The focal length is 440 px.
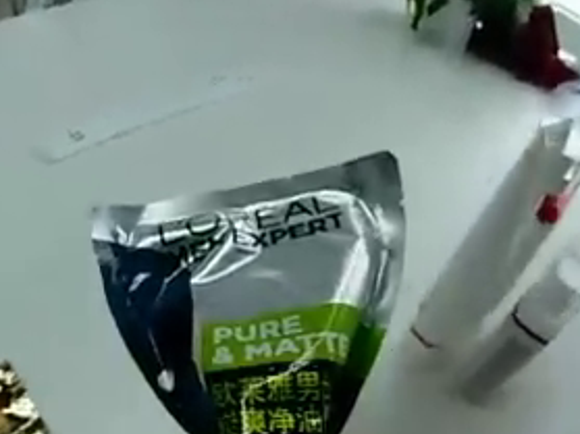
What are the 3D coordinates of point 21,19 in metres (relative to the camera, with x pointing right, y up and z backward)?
(-0.543, 0.437, -0.732)

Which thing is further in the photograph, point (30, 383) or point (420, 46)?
point (420, 46)

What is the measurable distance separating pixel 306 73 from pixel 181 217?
531 mm

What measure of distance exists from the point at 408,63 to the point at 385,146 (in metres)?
0.339

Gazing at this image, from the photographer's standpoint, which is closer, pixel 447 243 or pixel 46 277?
pixel 46 277

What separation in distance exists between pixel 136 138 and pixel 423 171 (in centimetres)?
30.4

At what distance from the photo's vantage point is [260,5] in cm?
89.5

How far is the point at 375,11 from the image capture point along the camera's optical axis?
3.388ft

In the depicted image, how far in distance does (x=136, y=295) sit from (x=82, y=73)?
0.530m

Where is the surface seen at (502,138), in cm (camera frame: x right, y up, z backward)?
(31.0, 12.4, -58.9)

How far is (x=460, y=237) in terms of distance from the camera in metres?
0.394

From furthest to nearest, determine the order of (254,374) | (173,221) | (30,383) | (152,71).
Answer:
(152,71) → (30,383) → (173,221) → (254,374)

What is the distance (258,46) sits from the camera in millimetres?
672

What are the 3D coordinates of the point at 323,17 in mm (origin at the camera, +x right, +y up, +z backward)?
(75, 434, -885)

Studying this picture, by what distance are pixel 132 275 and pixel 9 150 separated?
0.374 m

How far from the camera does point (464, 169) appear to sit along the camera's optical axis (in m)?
0.491

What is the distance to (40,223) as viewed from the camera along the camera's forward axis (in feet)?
1.056

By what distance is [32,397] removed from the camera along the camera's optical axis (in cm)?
21.6

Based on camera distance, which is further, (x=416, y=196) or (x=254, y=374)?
(x=416, y=196)

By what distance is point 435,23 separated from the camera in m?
0.899

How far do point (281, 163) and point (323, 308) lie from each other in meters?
0.325

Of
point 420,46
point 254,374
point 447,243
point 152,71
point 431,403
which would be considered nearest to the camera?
point 254,374

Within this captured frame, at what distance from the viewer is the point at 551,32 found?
854mm
